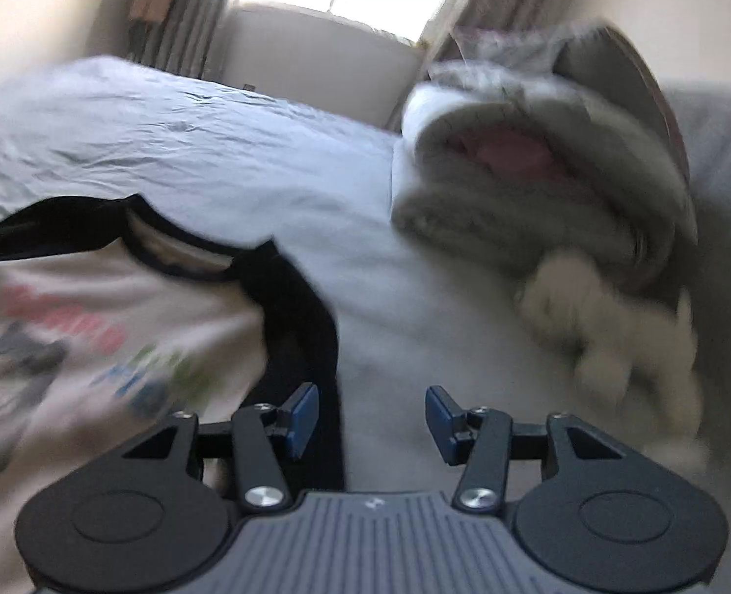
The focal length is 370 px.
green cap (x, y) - No green cap in this image
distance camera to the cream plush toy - 361 millimetres
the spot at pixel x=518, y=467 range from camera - 239 millimetres
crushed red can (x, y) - No crushed red can in view
